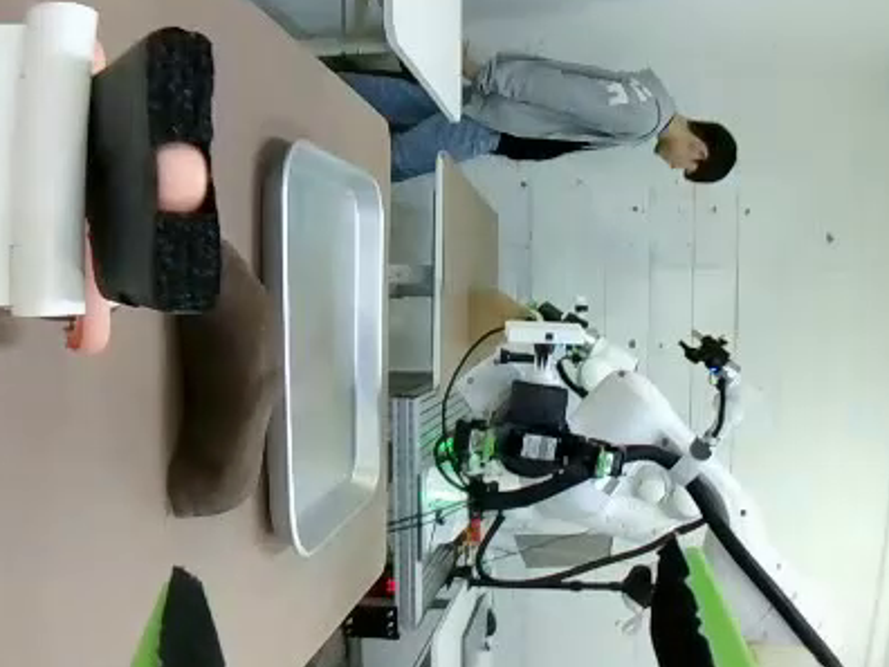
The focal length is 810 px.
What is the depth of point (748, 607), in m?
0.80
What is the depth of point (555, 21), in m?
3.34
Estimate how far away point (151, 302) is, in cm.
22.1
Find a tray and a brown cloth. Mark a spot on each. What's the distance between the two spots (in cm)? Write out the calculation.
Tray: at (324, 234), depth ≈ 79.5 cm
Brown cloth: at (230, 364), depth ≈ 51.0 cm
Difference across the image ≈ 13.4 cm
Depth difference = 79.5 − 51.0 = 28.5 cm
Straight-line distance = √(difference across the image² + depth difference²) = √(13.4² + 28.5²) = 31.5 cm
